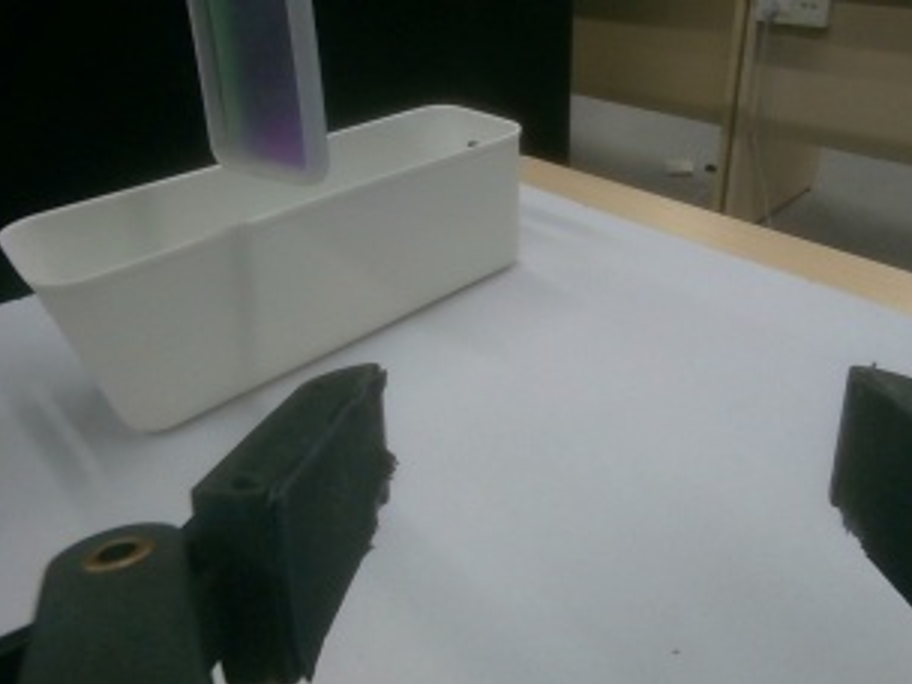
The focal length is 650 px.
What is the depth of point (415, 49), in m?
1.110
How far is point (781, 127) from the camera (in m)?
1.653
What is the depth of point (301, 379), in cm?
36.3
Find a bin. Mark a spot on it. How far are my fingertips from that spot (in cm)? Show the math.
Where the fingertips would meet: pixel (602, 397), depth ≈ 11.2 cm
Bin: pixel (277, 286), depth ≈ 33.5 cm
Ahead = object depth − fingertip depth = 33.5 − 11.2 = 22.3 cm
Right of the fingertips ≈ -14.9 cm
Down from the fingertips ≈ -4.4 cm
Straight-line distance = √(ahead² + right² + down²) = √(22.3² + (-14.9)² + (-4.4)²) = 27.2 cm
